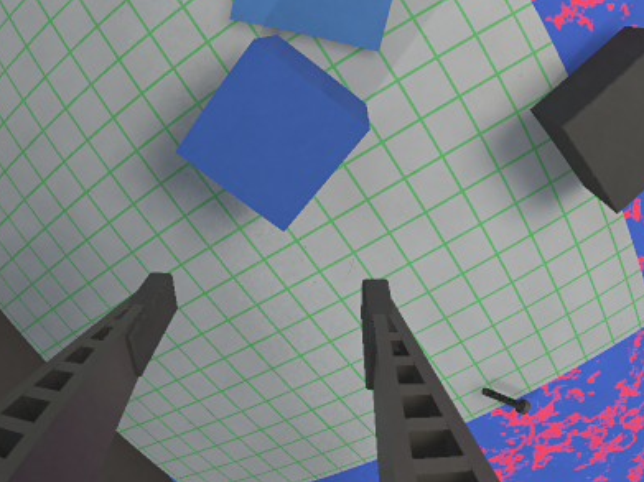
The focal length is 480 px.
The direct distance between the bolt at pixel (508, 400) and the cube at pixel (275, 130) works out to 26.1 cm.
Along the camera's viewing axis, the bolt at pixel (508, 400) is 32.2 cm out.
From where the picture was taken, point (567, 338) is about 30.4 cm away.
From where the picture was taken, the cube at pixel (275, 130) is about 19.2 cm away.
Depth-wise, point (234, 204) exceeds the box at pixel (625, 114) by 8.2 cm.
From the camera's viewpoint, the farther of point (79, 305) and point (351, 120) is point (79, 305).
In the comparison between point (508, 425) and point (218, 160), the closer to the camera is point (218, 160).
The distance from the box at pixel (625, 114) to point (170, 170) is 24.6 cm.
